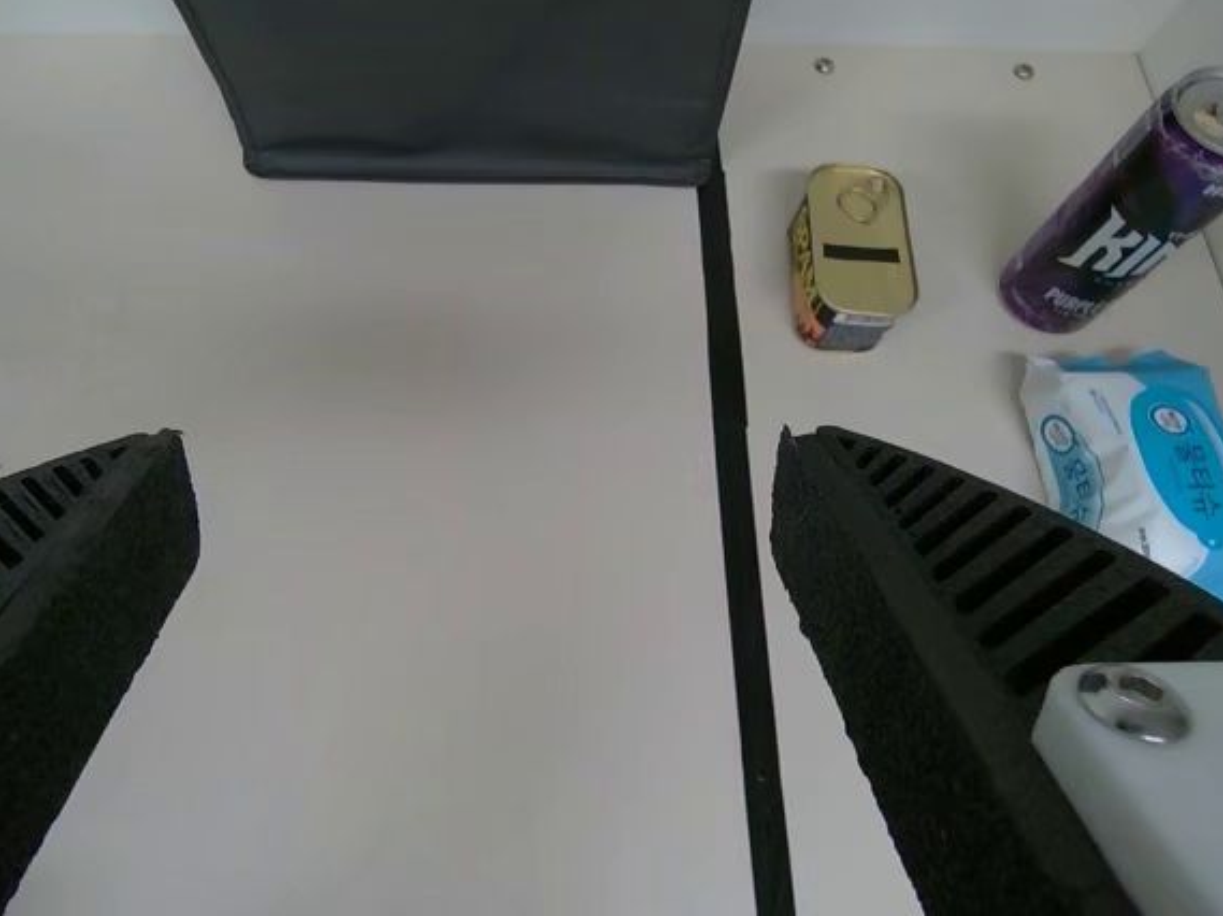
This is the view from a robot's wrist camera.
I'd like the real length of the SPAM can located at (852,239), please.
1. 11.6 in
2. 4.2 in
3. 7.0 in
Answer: 2
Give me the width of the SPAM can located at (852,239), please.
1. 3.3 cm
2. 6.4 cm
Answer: 2
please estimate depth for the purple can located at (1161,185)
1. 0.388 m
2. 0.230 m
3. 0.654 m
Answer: 1
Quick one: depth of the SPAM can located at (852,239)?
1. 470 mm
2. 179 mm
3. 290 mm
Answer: 1
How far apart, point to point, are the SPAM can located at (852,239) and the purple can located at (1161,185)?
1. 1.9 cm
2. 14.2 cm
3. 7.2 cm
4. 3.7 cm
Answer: 2
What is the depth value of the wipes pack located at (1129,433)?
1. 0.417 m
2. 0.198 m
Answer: 1
